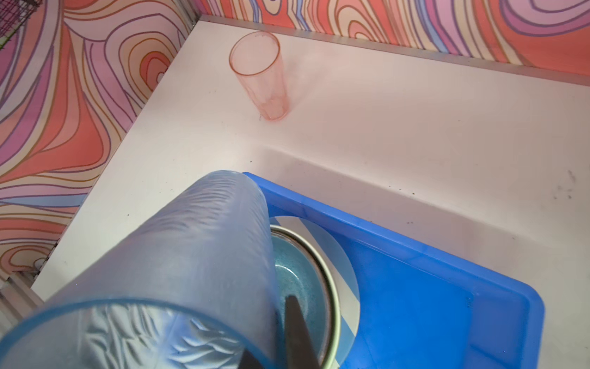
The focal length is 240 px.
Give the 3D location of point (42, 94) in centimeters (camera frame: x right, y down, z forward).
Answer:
(-50.1, -16.9, 42.9)

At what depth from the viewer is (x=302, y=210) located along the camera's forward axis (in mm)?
351

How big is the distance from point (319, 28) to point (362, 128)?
10.76 inches

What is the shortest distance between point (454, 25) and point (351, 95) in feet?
0.680

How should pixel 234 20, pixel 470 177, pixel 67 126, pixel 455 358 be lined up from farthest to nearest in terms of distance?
pixel 234 20, pixel 67 126, pixel 470 177, pixel 455 358

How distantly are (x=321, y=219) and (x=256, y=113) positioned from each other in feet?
0.884

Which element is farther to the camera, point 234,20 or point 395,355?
point 234,20

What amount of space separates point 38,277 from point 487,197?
2.759ft

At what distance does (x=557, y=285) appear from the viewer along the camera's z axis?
332 mm

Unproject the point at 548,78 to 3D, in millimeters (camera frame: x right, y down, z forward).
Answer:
(419, -166, 416)

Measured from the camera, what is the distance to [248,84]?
0.367 meters

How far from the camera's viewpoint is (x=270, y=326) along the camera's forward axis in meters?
0.075

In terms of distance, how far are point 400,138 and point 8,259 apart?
82.0 cm

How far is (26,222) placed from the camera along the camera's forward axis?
474 mm

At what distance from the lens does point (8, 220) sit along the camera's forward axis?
1.463 ft

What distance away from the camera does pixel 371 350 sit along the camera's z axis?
1.110 ft

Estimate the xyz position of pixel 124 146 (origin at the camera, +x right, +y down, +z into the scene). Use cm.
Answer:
(-40.3, -8.3, 52.9)

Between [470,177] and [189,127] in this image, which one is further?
[189,127]

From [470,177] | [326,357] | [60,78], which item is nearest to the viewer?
[326,357]

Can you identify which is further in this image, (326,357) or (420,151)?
(420,151)

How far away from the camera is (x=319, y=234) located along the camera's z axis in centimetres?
34.9

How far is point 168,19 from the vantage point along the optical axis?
60.6cm

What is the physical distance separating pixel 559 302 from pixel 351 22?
53.7 centimetres
